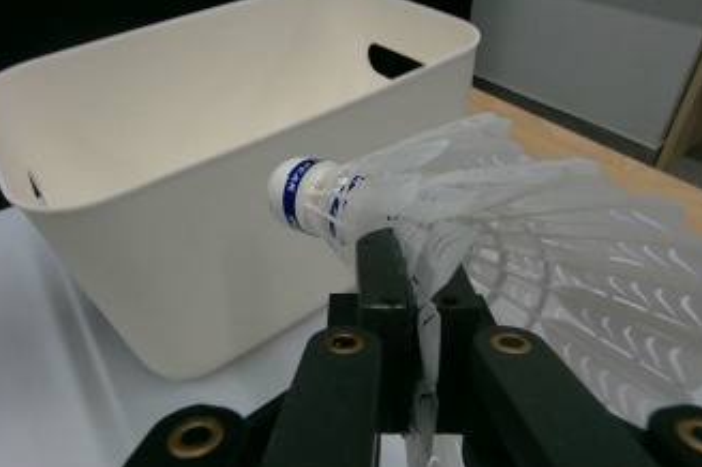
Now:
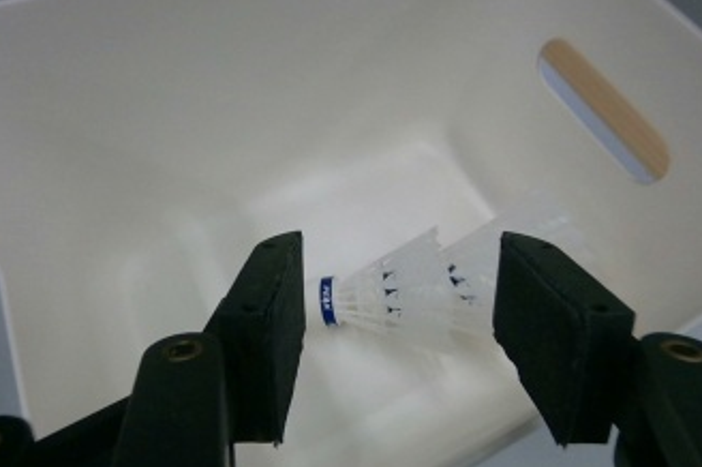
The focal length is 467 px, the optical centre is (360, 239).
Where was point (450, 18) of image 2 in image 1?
[312, 54]
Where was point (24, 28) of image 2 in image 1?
[62, 69]
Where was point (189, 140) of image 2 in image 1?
[160, 148]
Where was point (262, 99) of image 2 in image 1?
[203, 118]
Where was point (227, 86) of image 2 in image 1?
[179, 108]
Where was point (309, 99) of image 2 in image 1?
[235, 118]
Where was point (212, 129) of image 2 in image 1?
[174, 140]
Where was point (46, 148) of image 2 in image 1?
[71, 146]
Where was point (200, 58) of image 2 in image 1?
[159, 88]
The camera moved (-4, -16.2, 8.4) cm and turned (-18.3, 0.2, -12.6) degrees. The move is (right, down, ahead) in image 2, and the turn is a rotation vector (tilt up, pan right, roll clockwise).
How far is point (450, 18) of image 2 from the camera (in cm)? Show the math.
In image 1: (312, 54)
Lens distortion: small
With the camera's turn undone = (312, 54) rotated by (18.3, -0.2, 12.6) degrees = (369, -159)
Disparity in y = -159 - 18 = -177 px
Pixels from centre = -159 - 239 = -398 px
Depth = (focal length · move down - pixels from centre · move ahead) / disparity = (467 · (-16.2) - (-398) · 8.4) / (-177) = (-7565.4 - (-3343.2)) / (-177) = -4222.2 / (-177) = 23.9 cm
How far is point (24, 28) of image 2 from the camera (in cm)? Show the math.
In image 1: (62, 69)
Lens distortion: small
With the camera's turn undone = (62, 69) rotated by (18.3, -0.2, 12.6) degrees = (65, -213)
Disparity in y = -213 - 28 = -241 px
Pixels from centre = -213 - 239 = -452 px
Depth = (focal length · move down - pixels from centre · move ahead) / disparity = (467 · (-16.2) - (-452) · 8.4) / (-241) = (-7565.4 - (-3796.8)) / (-241) = -3768.6 / (-241) = 15.6 cm
